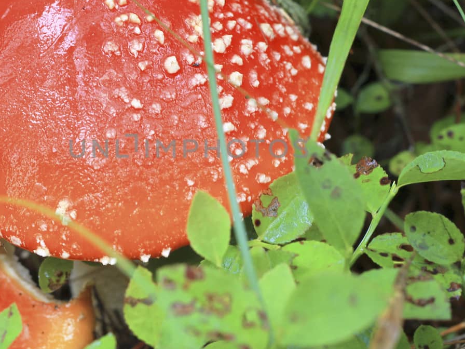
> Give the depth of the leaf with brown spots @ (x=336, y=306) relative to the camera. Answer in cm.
About 13.8 cm.
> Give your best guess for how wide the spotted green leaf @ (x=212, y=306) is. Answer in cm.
I'd estimate 1.2 cm.
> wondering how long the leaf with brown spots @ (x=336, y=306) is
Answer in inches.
It's about 0.8 in long.
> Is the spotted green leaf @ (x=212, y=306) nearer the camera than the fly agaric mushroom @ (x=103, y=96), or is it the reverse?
It looks like the spotted green leaf is nearer.
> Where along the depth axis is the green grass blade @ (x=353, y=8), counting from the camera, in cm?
Its depth is about 21.4 cm.
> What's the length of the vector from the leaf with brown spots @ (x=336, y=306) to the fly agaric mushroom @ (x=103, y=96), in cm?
It comes to 8.4 cm.
